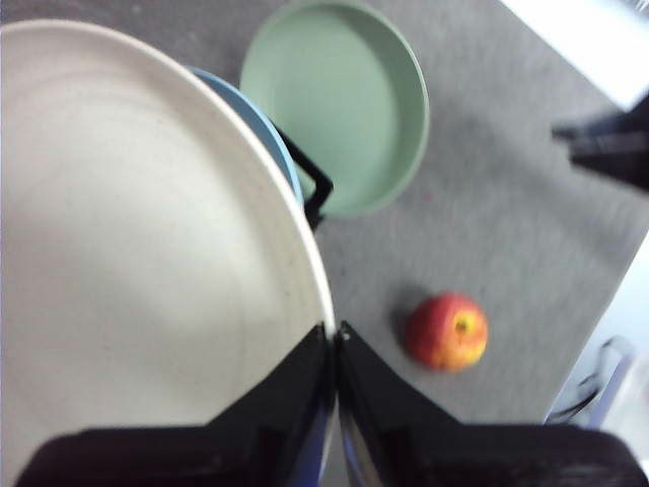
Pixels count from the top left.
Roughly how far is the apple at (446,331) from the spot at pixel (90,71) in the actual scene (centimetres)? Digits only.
34.9
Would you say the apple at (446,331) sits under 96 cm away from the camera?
Yes
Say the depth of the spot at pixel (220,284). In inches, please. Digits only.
6.3
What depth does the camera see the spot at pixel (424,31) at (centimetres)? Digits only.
70.3
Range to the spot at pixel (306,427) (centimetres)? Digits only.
9.1
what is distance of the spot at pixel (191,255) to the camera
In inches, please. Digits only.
6.4
